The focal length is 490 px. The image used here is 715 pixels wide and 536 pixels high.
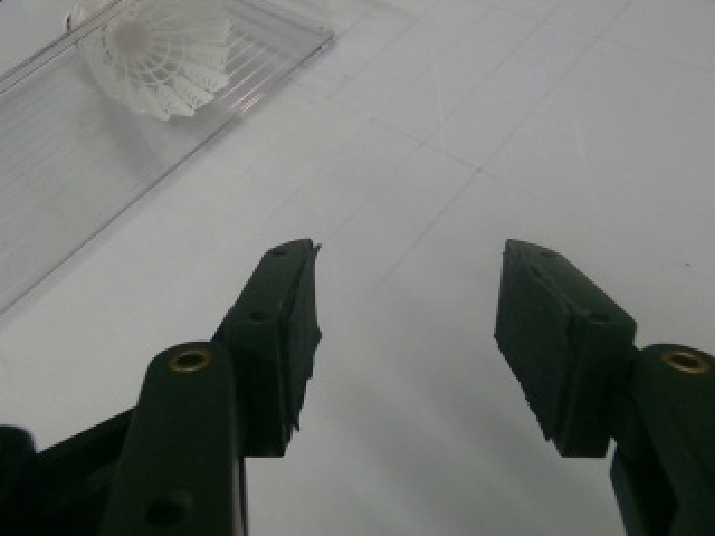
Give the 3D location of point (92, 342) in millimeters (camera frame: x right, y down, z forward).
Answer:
(-107, 30, 198)

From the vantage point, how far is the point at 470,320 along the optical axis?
17.3 cm

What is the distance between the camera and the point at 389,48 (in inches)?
10.30

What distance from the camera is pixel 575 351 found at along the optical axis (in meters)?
0.07

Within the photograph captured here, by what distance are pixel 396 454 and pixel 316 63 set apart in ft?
0.68

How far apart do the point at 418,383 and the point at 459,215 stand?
0.07m

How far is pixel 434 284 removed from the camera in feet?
0.60

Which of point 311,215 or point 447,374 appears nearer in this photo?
point 447,374

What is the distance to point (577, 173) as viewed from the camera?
19.8 centimetres

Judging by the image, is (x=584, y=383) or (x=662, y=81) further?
(x=662, y=81)

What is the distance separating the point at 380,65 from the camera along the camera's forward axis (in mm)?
255

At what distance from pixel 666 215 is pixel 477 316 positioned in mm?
84

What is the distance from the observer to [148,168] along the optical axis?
0.24 metres

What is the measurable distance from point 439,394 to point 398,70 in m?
0.17

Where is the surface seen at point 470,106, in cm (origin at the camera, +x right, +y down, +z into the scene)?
(5.4, -7.7, 22.8)

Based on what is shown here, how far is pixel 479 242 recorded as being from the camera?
189 millimetres
